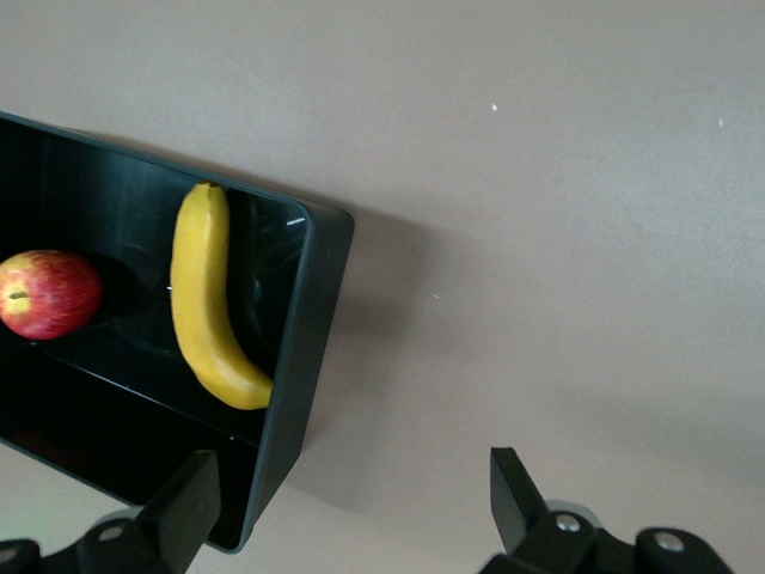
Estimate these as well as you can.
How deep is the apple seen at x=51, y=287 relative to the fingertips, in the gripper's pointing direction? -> 21.8 centimetres.
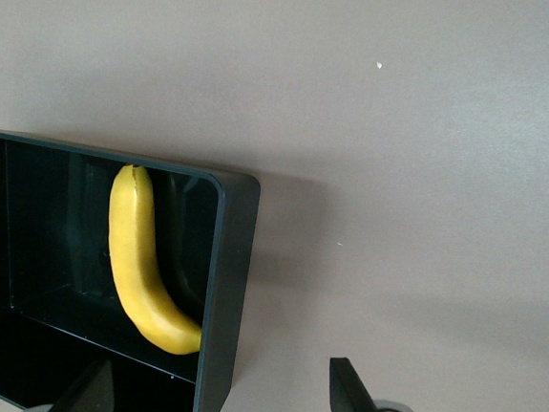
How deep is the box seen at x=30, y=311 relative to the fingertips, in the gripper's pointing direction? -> 28.1 centimetres.
